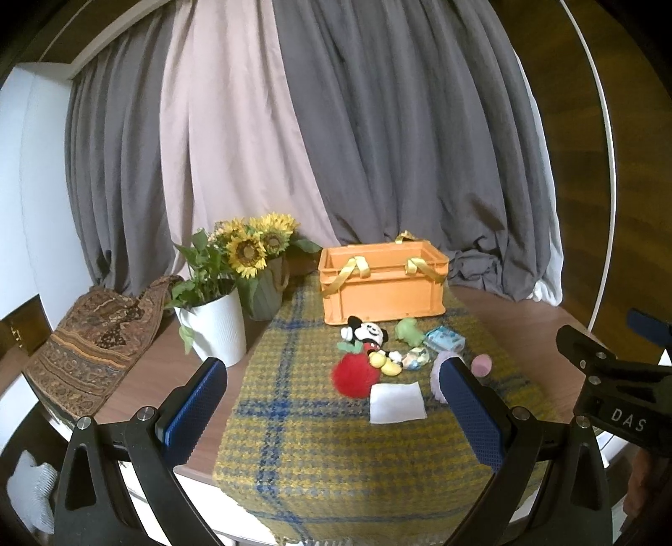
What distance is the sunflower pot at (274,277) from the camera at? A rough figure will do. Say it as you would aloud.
Twenty-five inches.
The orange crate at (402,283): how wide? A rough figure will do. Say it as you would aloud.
Eleven inches.
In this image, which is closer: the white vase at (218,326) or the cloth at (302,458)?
The cloth.
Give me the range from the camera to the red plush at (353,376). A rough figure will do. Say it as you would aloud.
Fifteen inches.
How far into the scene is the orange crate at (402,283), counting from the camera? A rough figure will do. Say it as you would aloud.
Twenty-two inches.
